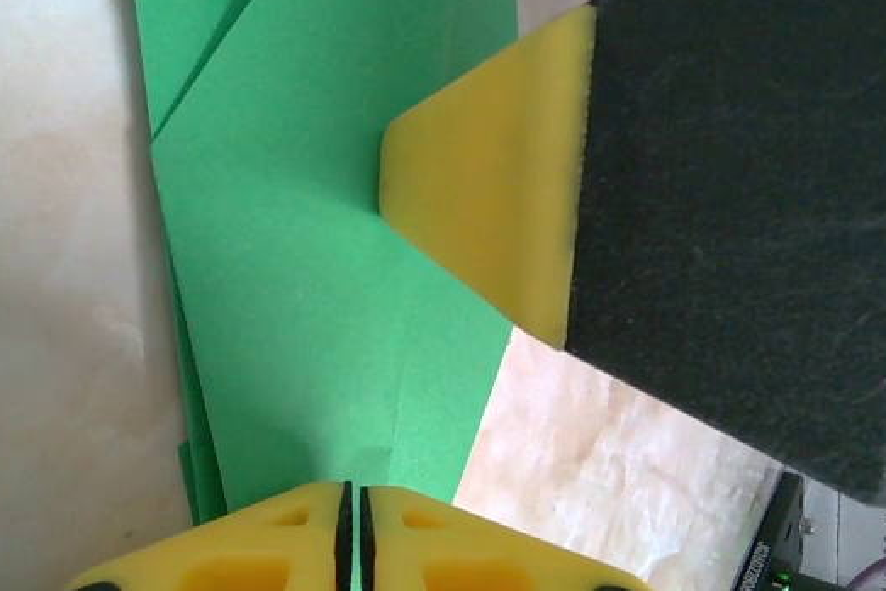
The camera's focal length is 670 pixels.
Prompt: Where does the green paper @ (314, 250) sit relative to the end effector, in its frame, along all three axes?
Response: 0.7 centimeters to the left; 3.1 centimeters up; 2.3 centimeters forward

